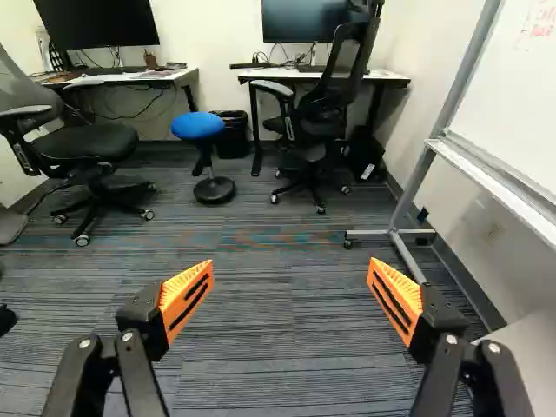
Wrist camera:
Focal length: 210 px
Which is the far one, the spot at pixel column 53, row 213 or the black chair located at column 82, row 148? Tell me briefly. the spot at pixel column 53, row 213
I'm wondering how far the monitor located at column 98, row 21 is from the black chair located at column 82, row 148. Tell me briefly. My estimate is 1.11 m.
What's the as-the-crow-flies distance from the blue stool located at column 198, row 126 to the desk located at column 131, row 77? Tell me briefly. I get 0.73 m.
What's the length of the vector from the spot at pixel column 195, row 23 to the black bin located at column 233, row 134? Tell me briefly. The distance is about 0.86 m.
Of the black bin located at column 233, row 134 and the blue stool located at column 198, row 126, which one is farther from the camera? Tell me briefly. Farther: the black bin
